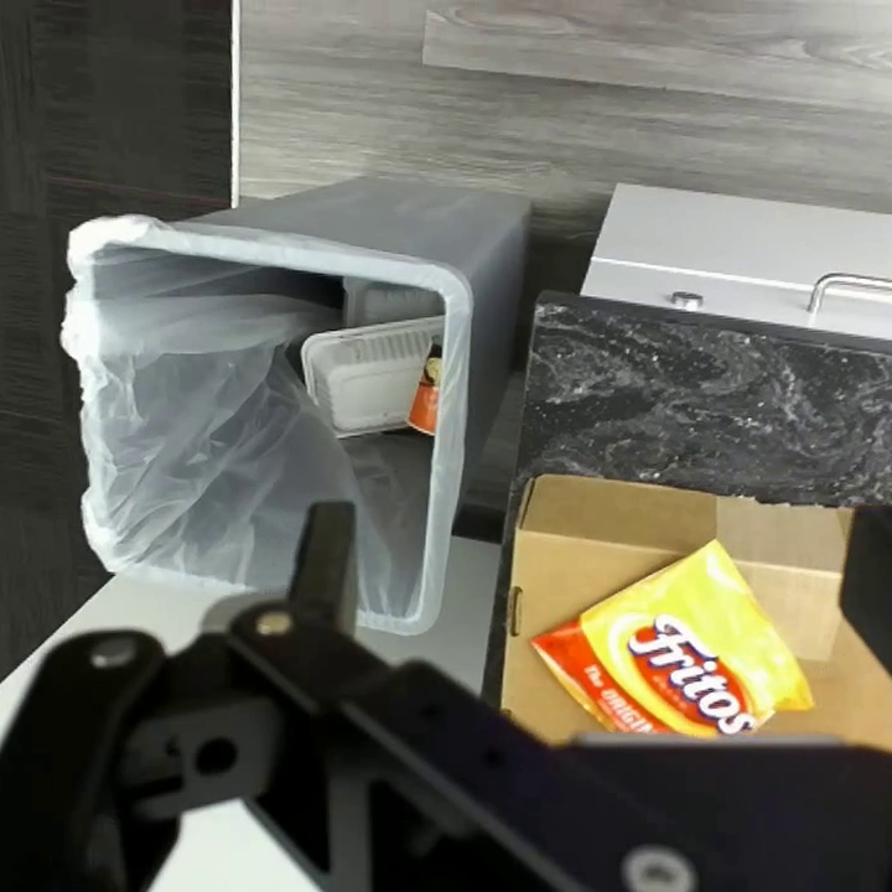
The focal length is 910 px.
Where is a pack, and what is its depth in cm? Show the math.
Position in the image: (689, 637)
Edges: (595, 715), (768, 620)
Apparent span = √((768 - 595)² + (715 - 620)²) = 197 px
Physical span ≈ 12.4 cm
Distance = focal length × physical span / apparent span = 910 × 12.4 / 197 = 57.3 cm
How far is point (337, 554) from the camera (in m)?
0.14
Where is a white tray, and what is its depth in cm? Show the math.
Position in the image: (373, 378)
Edges: (370, 326), (385, 430)
Apparent span = √((385 - 370)² + (430 - 326)²) = 105 px
Physical span ≈ 14.3 cm
Distance = focal length × physical span / apparent span = 910 × 14.3 / 105 = 123.9 cm
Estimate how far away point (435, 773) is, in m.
0.08
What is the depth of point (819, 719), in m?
0.56
